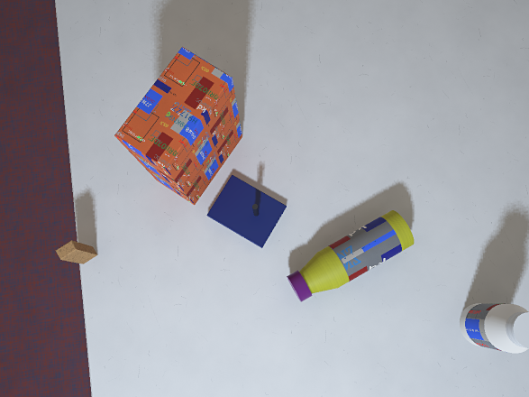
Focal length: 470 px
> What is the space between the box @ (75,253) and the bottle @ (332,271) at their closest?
20.6 cm
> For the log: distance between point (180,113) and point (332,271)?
21.2 cm
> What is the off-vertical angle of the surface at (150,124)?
90 degrees
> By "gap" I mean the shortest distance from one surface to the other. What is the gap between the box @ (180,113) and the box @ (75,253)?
10.0 cm
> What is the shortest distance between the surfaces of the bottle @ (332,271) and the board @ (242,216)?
4.2 cm
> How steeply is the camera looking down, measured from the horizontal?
78 degrees
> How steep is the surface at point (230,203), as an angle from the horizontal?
0 degrees
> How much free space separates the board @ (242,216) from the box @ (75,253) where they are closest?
12.6 cm
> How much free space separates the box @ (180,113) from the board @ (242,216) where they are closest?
1.7 cm
